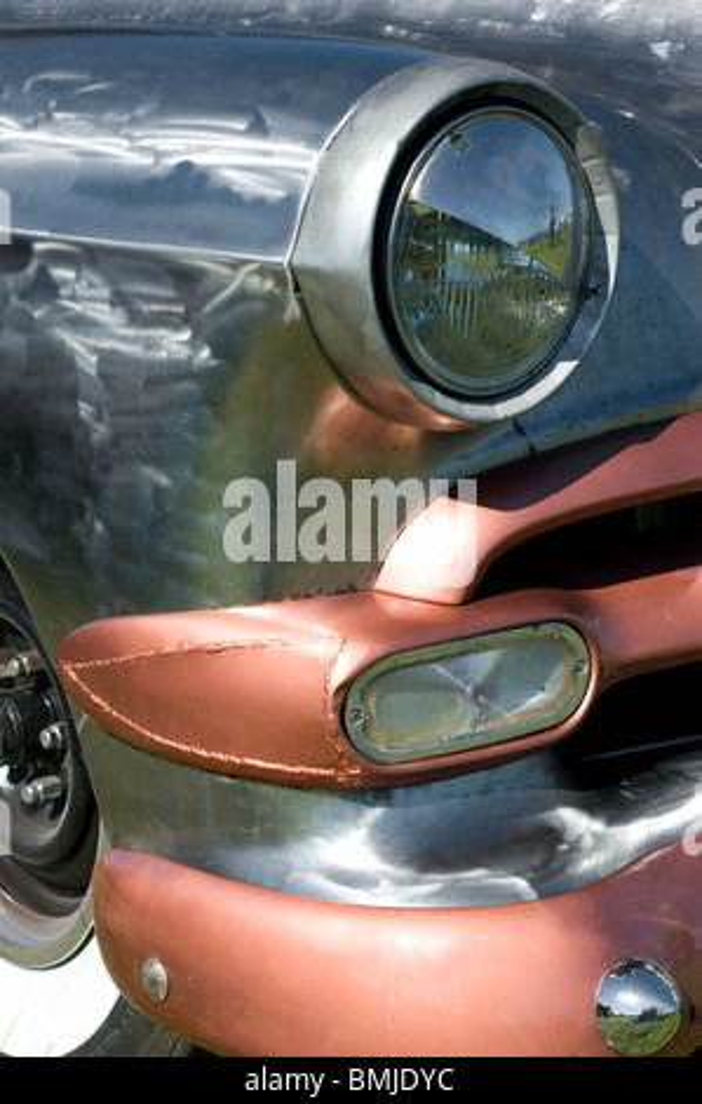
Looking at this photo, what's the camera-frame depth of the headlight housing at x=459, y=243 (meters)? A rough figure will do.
Approximately 1.4 m

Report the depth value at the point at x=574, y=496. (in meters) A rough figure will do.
Approximately 1.5 m

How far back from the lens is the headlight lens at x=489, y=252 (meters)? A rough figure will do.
Approximately 1.4 m

